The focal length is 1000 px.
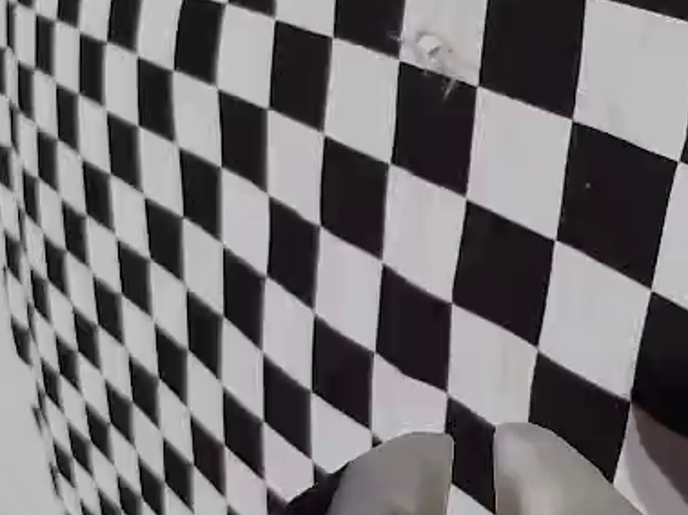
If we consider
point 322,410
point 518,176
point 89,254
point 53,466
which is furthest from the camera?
point 53,466

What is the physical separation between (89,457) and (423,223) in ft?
0.777

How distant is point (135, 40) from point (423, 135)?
110 mm

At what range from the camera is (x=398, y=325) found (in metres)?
0.192

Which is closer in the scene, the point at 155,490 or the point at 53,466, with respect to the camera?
the point at 155,490

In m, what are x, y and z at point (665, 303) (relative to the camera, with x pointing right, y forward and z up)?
(0.047, 0.140, -0.007)

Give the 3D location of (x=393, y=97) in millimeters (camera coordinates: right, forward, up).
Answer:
(9, 178, 29)

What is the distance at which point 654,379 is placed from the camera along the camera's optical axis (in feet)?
0.477

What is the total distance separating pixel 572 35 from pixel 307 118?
71 millimetres

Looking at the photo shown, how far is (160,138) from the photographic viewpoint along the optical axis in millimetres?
253

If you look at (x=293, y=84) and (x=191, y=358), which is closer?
(x=293, y=84)

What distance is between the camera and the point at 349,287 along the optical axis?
0.201m

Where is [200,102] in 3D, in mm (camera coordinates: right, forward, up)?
(-34, 232, 37)

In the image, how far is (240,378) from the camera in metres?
0.250

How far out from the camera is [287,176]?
210 mm

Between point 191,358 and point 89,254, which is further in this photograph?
point 89,254

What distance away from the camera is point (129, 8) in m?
0.253

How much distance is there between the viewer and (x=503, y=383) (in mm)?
172

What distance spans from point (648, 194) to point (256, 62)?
10.0cm

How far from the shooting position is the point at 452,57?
163mm

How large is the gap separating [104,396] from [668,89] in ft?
0.829

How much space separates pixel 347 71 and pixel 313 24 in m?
0.014

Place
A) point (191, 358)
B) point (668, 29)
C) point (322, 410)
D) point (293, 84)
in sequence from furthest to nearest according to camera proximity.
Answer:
point (191, 358) > point (322, 410) > point (293, 84) > point (668, 29)
